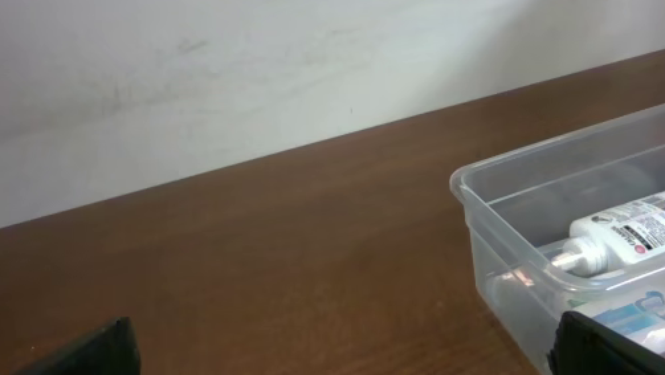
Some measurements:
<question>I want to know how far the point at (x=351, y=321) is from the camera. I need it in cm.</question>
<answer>32.8</answer>
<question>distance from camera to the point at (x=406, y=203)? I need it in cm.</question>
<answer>45.1</answer>
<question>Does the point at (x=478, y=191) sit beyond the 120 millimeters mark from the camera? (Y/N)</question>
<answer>Y</answer>
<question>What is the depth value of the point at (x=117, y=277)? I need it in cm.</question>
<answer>44.6</answer>
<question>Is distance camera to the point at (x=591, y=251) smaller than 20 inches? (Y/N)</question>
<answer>Y</answer>
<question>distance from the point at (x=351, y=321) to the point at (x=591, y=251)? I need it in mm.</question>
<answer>179</answer>
